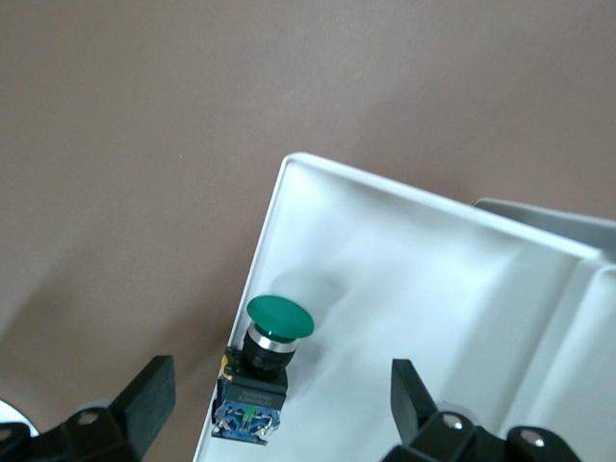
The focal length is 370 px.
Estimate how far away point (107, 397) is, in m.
0.33
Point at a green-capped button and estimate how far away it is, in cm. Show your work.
Pixel: (279, 317)
Edge pixels: (247, 306), (313, 328)
Size in the image = √((313 − 247)² + (328 − 306)²) = 70 px
True size ≈ 3.8 cm
Depth = focal length × true size ÷ size in the image = 370 × 3.8 ÷ 70 = 20.1 cm
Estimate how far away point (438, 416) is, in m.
0.11
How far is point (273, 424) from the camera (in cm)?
21.7
